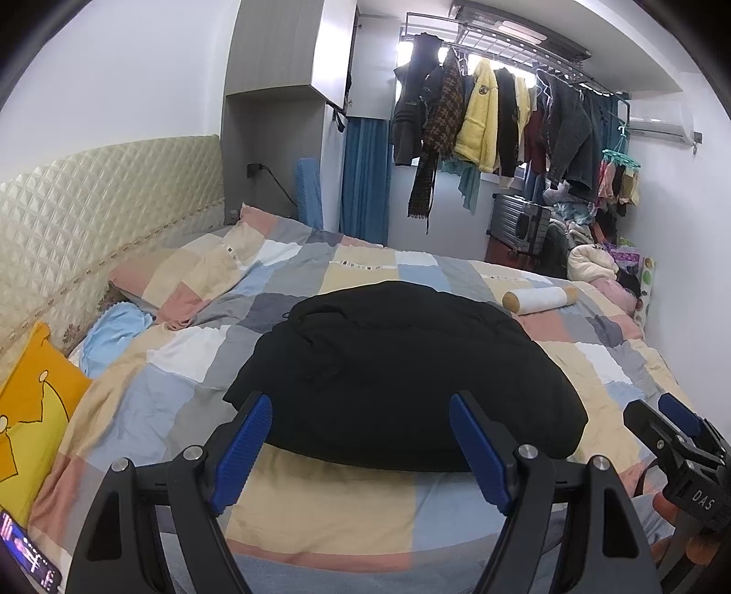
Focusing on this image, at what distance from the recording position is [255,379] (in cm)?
31.4

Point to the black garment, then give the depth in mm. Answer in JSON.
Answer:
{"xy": [402, 370], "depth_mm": 323}

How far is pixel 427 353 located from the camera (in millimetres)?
340

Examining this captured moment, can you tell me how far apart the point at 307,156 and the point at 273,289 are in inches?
42.65

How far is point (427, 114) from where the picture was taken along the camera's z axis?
135.7 cm

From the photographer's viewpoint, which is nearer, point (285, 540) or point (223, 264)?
point (285, 540)

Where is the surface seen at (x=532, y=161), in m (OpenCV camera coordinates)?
(1.178, -1.091, 1.458)

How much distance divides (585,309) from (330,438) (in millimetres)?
1079

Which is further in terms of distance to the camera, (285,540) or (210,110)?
(210,110)

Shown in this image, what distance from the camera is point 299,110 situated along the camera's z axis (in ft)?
4.16

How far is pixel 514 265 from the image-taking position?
194.3cm

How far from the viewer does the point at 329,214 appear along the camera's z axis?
1.92 m

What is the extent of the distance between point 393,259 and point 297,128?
1.05 m

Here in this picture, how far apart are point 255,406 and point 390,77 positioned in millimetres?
2468

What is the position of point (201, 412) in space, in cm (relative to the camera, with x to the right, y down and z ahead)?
(-26.3, 15.4, 39.0)

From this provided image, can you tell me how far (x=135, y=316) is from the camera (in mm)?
597

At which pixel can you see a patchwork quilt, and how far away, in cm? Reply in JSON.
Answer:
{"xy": [319, 502], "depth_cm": 30.4}

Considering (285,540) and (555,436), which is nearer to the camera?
(285,540)

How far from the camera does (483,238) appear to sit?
2.42m
